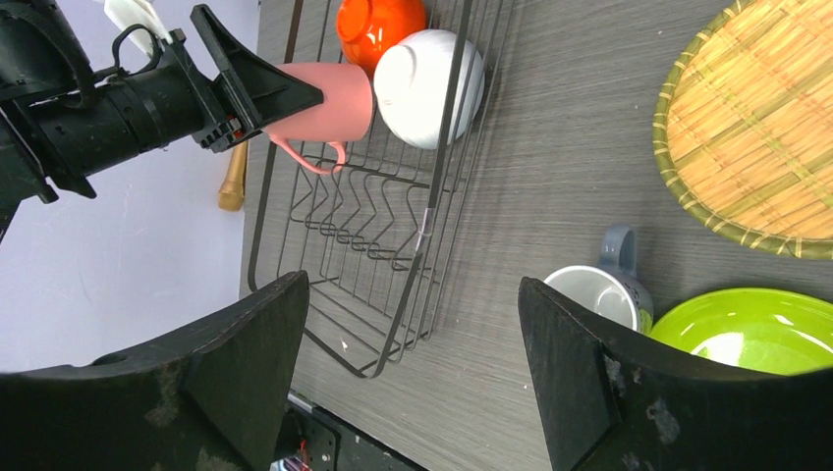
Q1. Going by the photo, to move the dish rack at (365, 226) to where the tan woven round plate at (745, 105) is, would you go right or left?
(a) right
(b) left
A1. a

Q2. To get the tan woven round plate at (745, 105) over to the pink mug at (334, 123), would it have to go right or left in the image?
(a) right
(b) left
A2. b

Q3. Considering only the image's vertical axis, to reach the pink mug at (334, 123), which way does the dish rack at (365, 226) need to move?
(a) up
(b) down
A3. a

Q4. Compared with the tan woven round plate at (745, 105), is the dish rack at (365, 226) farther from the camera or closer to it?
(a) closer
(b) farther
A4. b

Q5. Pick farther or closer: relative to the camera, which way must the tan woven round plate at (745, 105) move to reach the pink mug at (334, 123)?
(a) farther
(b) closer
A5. a

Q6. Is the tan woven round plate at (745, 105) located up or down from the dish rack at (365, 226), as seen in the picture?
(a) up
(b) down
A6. a

